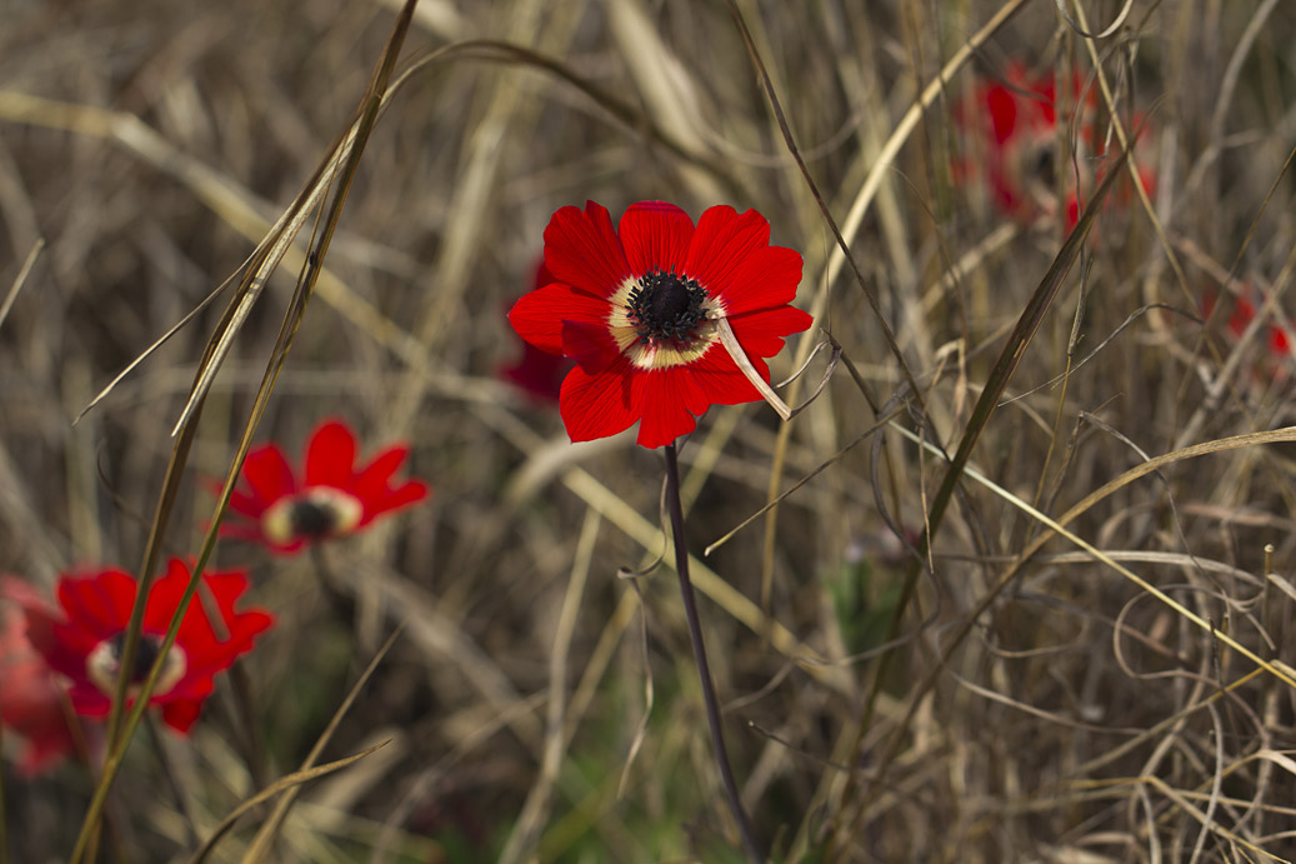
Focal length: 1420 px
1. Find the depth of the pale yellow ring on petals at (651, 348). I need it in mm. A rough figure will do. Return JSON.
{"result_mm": 249}
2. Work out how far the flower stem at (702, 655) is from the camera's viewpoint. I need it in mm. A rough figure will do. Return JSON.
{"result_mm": 238}
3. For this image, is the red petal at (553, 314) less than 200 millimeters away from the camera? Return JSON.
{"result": false}
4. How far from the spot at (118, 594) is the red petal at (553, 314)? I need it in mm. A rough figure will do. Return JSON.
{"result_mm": 140}
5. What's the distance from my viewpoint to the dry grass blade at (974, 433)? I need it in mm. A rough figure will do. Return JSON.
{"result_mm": 238}
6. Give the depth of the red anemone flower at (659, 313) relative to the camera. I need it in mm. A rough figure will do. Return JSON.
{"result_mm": 248}
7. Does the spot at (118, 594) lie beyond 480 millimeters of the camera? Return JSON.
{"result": false}
